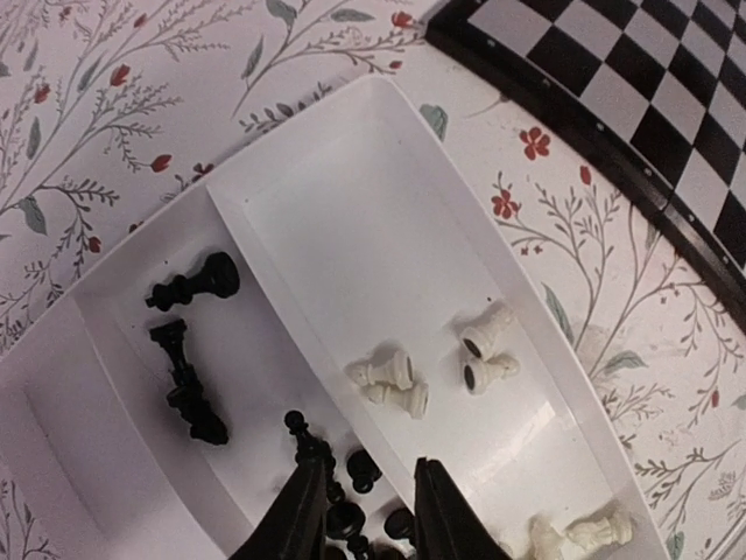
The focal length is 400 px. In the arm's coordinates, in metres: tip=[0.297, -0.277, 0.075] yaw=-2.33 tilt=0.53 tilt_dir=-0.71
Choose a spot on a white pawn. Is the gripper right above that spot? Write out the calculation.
White pawn: at (394, 372)
Where the gripper would land: (376, 411)
Gap right in the picture ≈ 0.008 m
Gap up in the picture ≈ 0.017 m
Picture right, in the arm's axes = (cos(yaw), sin(yaw)) = (cos(-2.33), sin(-2.33)) = (-0.688, -0.725)
Picture up, in the arm's axes = (-sin(yaw), cos(yaw)) = (0.725, -0.688)
Move = gap right × picture right + gap up × picture up = 0.008 × (-0.688, -0.725) + 0.017 × (0.725, -0.688) = (0.007, -0.017) m
New position = tip + move = (0.297, -0.277) + (0.007, -0.017) = (0.304, -0.294) m
Distance to move = √(0.007² + (-0.017)²) = 0.018 m
Lined up (within 0.02 m)? 0.018 < 0.02, so yes
